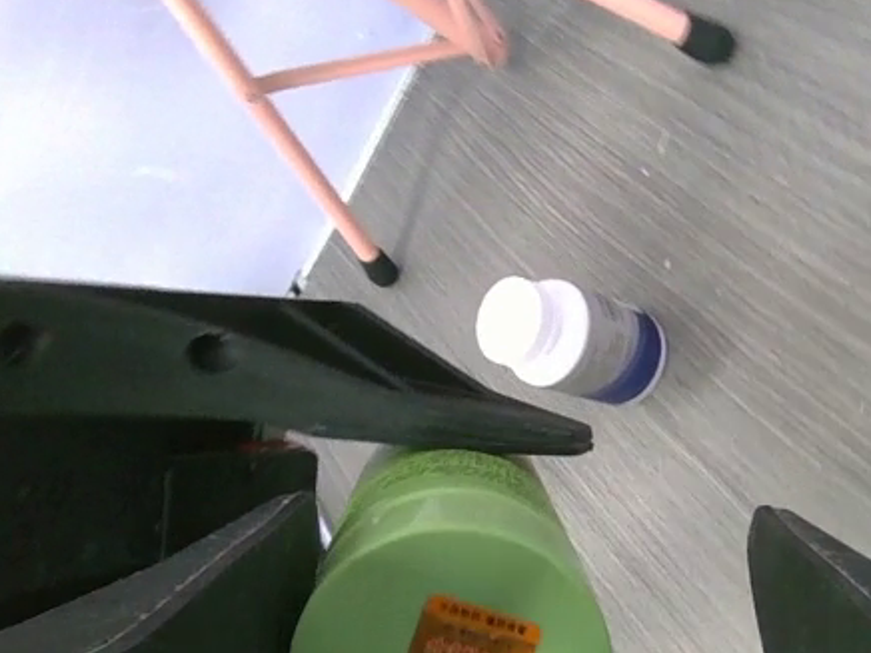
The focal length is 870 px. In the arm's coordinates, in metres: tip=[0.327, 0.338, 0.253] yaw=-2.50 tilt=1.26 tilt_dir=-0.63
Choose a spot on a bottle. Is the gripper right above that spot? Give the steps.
Bottle: pixel (584, 346)
Spot straight below the gripper: (526, 521)
Error right in the picture ≈ -0.128 m, after correcting for the viewing angle (in raw pixels, the point is right of the landing spot)
Error up in the picture ≈ 0.111 m
Picture right, in the arm's axes = (cos(yaw), sin(yaw)) = (cos(-2.50), sin(-2.50)) = (-0.801, -0.598)
Picture up, in the arm's axes = (-sin(yaw), cos(yaw)) = (0.598, -0.801)
Move = error right × picture right + error up × picture up = -0.128 × (-0.801, -0.598) + 0.111 × (0.598, -0.801) = (0.169, -0.012) m
New position = tip + move = (0.327, 0.338) + (0.169, -0.012) = (0.496, 0.326) m
Distance to move = √(0.169² + (-0.012)²) = 0.169 m
Lined up (within 0.02 m)? 0.169 ≥ 0.02, so no
